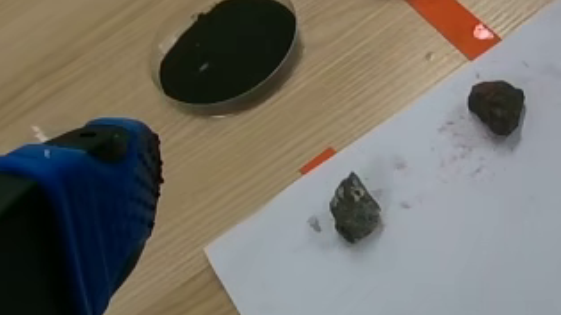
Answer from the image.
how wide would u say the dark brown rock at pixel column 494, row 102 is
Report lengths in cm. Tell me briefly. I'd say 2.6 centimetres.
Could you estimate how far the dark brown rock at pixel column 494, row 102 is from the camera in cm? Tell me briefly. 31.8 centimetres.
